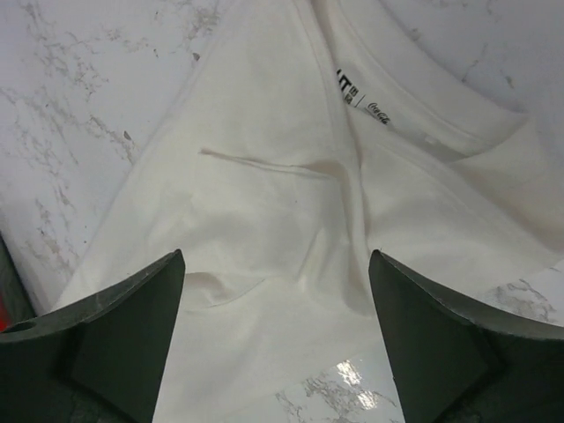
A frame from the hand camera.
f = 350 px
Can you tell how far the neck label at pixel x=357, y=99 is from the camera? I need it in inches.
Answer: 8.3 inches
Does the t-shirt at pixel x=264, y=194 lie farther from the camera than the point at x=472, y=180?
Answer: yes
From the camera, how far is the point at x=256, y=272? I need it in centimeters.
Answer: 28.5 centimeters
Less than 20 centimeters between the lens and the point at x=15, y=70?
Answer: no
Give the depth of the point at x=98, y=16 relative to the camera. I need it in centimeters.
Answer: 34.9 centimeters
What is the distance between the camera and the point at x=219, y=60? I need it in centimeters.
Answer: 26.7 centimeters
